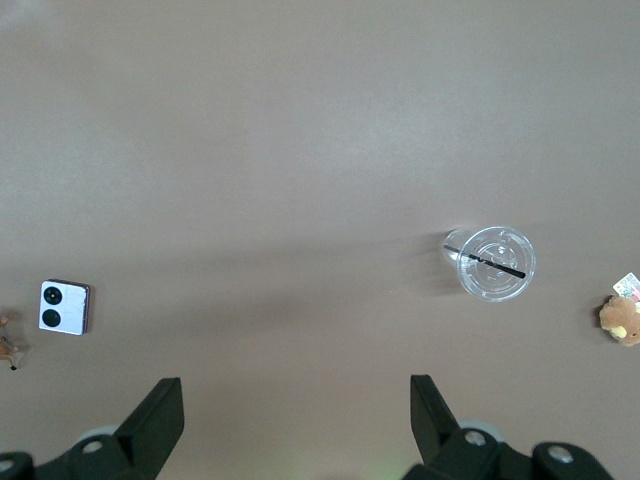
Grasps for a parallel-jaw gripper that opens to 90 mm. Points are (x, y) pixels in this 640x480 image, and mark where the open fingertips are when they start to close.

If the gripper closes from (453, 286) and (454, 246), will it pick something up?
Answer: No

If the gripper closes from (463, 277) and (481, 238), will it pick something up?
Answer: No

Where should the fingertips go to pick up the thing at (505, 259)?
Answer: [[516, 307], [536, 237]]

